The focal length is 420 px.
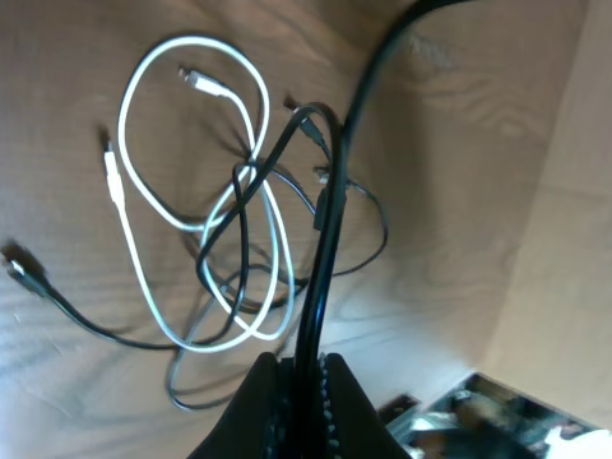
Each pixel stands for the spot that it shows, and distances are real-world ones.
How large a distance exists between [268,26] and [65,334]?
212 millimetres

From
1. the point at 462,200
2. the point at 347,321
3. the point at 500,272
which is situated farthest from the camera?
the point at 500,272

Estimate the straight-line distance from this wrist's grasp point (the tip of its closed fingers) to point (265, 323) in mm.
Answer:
240

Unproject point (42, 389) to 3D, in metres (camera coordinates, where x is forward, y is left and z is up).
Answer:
(0.215, 0.139, -0.084)

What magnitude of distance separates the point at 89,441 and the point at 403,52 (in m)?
0.373

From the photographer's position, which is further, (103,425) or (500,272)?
(500,272)

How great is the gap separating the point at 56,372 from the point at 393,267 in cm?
33.4

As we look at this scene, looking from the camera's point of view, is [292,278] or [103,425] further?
[292,278]

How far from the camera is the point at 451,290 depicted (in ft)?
1.988

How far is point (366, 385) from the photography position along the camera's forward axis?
0.493m

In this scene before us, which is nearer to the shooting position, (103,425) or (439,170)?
(103,425)

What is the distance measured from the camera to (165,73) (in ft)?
0.709

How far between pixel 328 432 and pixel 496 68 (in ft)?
1.812

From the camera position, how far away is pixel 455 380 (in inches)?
29.59

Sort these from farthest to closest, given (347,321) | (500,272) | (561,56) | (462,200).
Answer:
(500,272)
(561,56)
(462,200)
(347,321)

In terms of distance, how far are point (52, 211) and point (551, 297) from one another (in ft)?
2.761

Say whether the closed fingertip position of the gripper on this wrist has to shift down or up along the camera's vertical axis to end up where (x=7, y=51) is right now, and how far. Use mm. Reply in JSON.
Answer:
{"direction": "up", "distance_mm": 106}

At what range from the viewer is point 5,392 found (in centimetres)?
20.2

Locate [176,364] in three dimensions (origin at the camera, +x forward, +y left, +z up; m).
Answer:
(0.275, 0.087, -0.090)

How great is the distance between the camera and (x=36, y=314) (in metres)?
0.203

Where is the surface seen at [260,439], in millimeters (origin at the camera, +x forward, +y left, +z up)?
(61, 7, -31)

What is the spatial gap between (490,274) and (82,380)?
669 millimetres

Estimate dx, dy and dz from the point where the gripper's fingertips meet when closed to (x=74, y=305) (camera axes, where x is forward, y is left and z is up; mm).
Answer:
(120, 120, -6)

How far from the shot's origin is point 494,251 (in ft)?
2.302

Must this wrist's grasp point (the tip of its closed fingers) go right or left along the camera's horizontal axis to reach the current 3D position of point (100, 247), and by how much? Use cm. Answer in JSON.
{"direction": "left", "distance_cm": 10.7}

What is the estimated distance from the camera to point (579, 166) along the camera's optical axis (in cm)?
74.8

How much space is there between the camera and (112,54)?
19.5 centimetres
